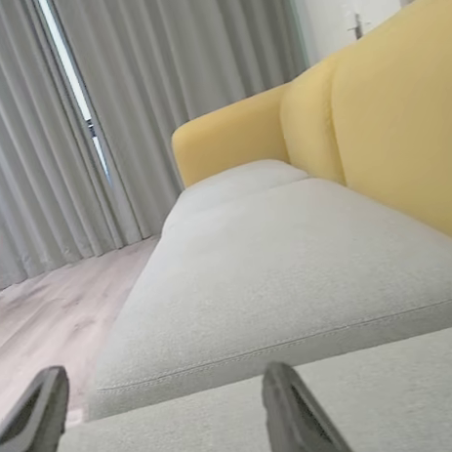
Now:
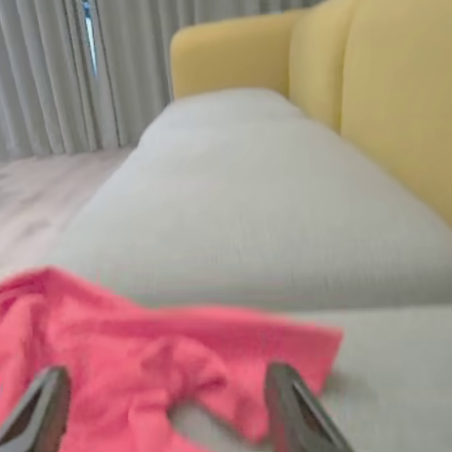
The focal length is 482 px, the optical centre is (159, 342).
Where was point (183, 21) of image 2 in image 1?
[178, 121]
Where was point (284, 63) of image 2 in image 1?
[279, 134]
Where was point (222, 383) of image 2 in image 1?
hidden
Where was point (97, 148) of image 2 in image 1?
[122, 245]
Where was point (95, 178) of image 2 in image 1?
[128, 270]
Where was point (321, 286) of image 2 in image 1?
[360, 325]
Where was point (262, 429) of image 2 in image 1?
out of view
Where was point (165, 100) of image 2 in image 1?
[176, 189]
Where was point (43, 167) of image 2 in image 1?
[77, 272]
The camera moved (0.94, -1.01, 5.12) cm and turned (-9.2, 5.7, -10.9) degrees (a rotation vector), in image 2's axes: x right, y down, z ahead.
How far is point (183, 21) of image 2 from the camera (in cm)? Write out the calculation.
Match in image 1: (178, 121)
Lens distortion: small
Corrected for the turn = (178, 121) rotated by (9.2, -5.7, 10.9) degrees = (183, 24)
Parallax in y = 24 - 21 = 3 px, too small to triangulate
Estimated depth ≈ 303.6 cm
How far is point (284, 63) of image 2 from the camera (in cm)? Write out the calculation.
Match in image 1: (279, 134)
Lens distortion: small
Corrected for the turn = (279, 134) rotated by (9.2, -5.7, 10.9) degrees = (284, 66)
Parallax in y = 66 - 63 = 3 px, too small to triangulate
Estimated depth ≈ 229.1 cm
